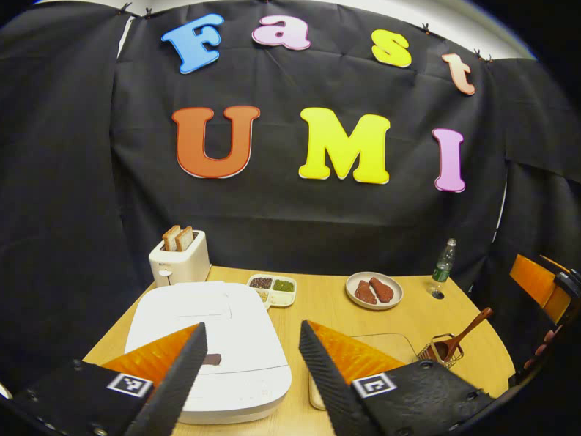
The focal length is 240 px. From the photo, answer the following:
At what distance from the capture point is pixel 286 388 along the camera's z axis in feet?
0.59

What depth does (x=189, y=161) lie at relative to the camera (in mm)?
739

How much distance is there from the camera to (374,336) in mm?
488

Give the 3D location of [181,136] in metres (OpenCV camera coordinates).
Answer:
(-0.372, -0.330, 0.709)

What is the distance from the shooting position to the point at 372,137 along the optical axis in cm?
75.9

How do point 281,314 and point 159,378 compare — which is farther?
point 281,314

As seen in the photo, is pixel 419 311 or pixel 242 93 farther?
pixel 242 93

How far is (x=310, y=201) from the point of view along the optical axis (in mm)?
813

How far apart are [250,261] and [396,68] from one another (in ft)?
3.40

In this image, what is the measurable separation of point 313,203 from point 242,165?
0.944 feet

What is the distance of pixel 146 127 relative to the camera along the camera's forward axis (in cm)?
66.7

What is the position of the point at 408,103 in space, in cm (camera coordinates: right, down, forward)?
(46.7, -49.4, 71.4)

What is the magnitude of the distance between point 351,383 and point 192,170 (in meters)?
0.82

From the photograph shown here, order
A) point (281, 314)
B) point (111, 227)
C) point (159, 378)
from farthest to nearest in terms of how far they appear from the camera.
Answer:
point (111, 227), point (281, 314), point (159, 378)

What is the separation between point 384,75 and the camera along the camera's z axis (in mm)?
678

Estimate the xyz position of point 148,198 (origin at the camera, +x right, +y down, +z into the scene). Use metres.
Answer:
(-0.524, -0.089, 0.750)

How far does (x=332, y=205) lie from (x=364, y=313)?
429mm

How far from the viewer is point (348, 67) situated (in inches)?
26.47

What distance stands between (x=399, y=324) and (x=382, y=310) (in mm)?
79

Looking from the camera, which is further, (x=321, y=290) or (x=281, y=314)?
(x=321, y=290)

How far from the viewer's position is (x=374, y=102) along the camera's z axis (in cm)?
71.9

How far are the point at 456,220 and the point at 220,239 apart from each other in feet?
3.13

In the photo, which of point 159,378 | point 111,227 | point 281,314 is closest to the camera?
point 159,378
